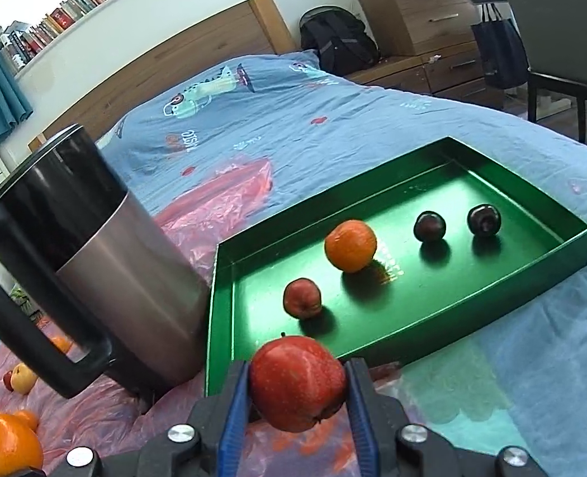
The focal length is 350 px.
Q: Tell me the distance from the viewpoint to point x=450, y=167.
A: 14.2 inches
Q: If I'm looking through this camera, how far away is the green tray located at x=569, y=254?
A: 7.0 inches
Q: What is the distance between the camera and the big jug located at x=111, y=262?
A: 9.2 inches
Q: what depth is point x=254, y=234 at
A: 15.4 inches
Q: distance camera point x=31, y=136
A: 61.1 inches
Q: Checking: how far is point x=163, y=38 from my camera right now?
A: 59.8 inches
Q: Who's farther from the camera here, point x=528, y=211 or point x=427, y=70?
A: Point x=427, y=70
